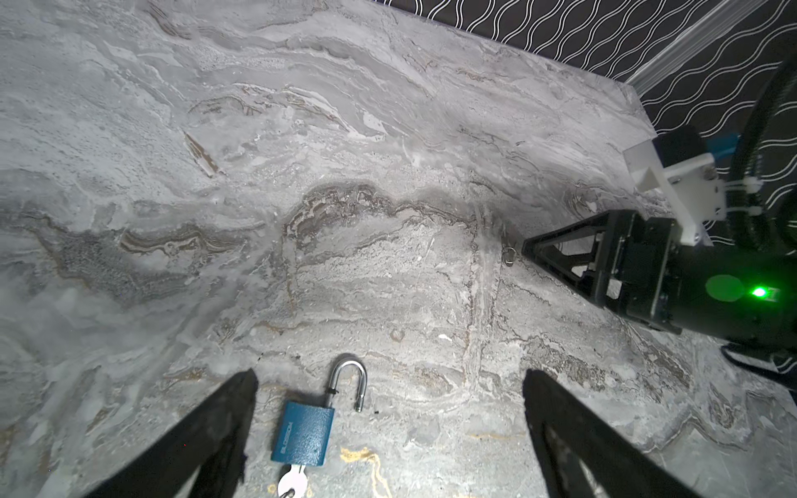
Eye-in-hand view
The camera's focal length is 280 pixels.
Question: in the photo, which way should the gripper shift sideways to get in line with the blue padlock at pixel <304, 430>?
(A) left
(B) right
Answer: A

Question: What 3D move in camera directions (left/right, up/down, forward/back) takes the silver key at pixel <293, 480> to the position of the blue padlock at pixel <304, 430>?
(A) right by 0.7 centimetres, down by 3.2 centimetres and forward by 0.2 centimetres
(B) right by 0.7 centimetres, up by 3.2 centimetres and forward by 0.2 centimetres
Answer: B

